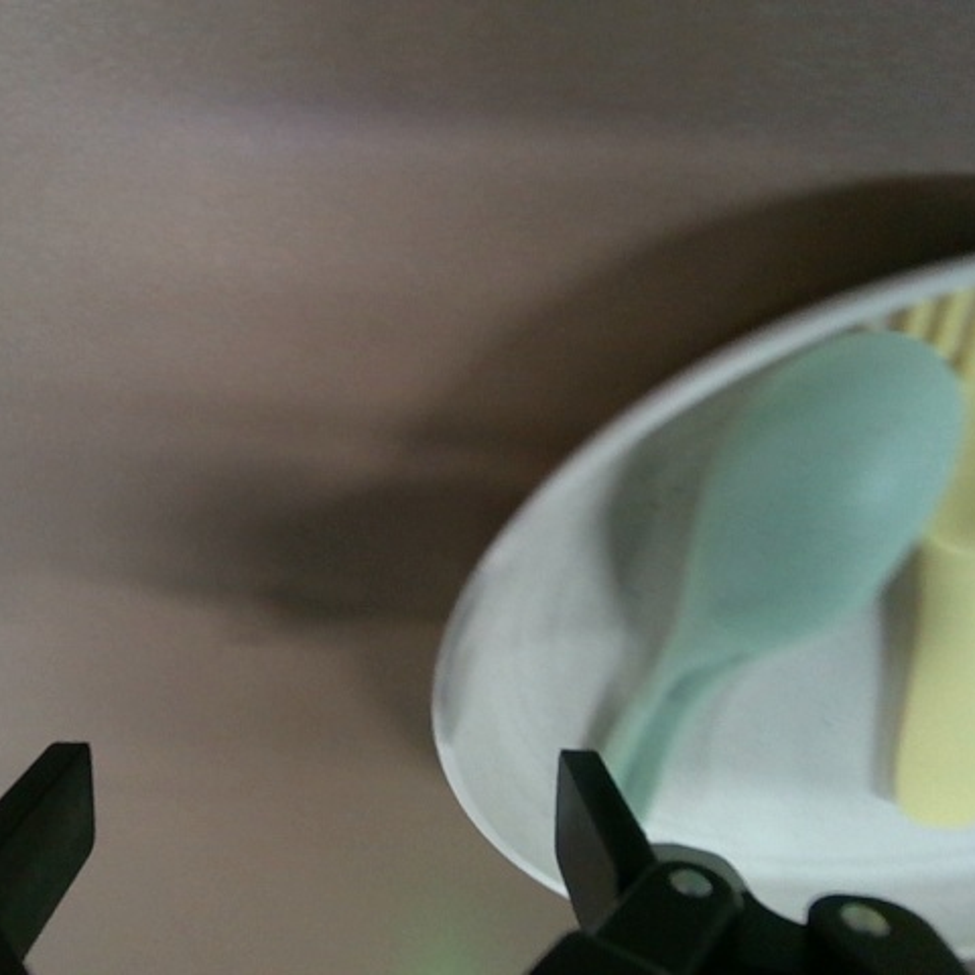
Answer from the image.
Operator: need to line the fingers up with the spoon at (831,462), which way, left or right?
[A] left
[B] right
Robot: [B]
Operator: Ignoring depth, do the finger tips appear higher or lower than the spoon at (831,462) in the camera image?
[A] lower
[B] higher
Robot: [A]
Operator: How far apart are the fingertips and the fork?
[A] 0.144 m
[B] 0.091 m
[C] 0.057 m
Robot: [A]
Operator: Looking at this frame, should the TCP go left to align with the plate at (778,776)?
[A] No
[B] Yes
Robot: [A]
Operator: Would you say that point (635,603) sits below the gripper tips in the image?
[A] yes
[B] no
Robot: [B]
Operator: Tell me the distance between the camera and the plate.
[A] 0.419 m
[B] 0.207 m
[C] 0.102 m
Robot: [B]
